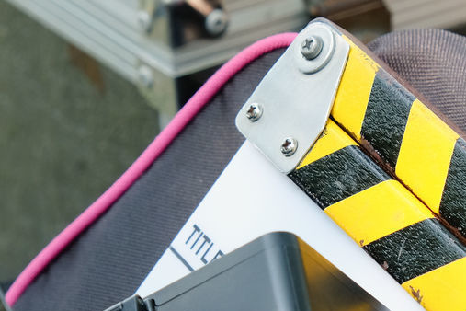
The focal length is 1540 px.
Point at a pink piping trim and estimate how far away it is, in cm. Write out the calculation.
Position in the image: (144, 161)
Endpoints: (5, 298), (292, 31)
Size in pixels = sqrt((292 - 5)^2 + (298 - 31)^2) = 392 px
True size: about 20.9 cm
Depth = focal length * true size / size in pixels = 1540 * 20.9 / 392 = 82.1 cm
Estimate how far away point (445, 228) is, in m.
0.697
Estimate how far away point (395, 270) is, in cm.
70.8
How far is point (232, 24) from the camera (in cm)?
91.0
